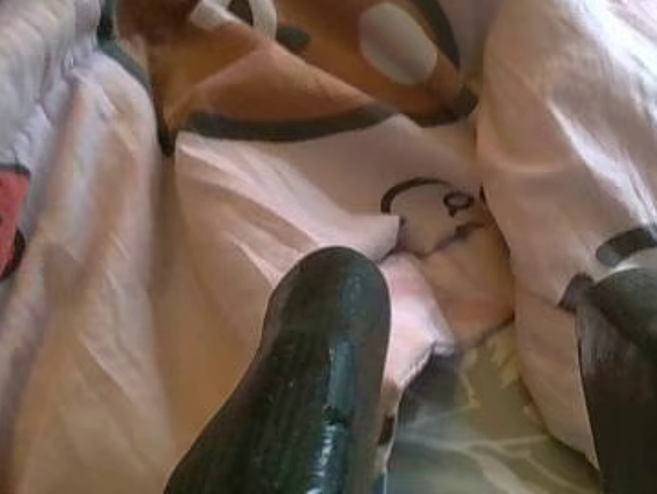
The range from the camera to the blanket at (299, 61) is 12.2 inches.
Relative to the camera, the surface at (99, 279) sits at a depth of 10.7 inches.
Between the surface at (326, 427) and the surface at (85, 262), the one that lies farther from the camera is the surface at (85, 262).
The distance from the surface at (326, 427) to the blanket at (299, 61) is 10.3 inches.
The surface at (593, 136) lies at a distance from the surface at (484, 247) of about 2.6 inches.
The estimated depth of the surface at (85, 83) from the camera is 11.8 inches.
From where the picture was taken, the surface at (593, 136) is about 11.1 inches away.
